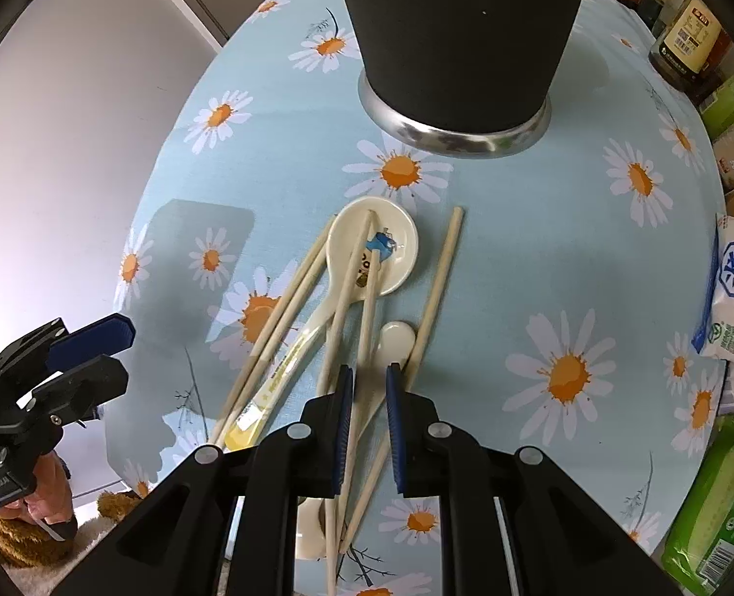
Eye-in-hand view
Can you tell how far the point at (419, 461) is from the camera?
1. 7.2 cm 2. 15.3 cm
1. 7.2 cm

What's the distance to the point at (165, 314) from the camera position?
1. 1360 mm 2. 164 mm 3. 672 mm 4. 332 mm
2. 164 mm

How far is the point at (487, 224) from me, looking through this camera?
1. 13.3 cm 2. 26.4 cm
1. 13.3 cm

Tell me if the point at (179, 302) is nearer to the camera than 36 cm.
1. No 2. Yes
2. Yes

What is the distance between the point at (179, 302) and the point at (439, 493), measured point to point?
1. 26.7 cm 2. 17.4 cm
2. 17.4 cm

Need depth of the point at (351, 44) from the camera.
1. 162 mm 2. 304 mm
1. 162 mm

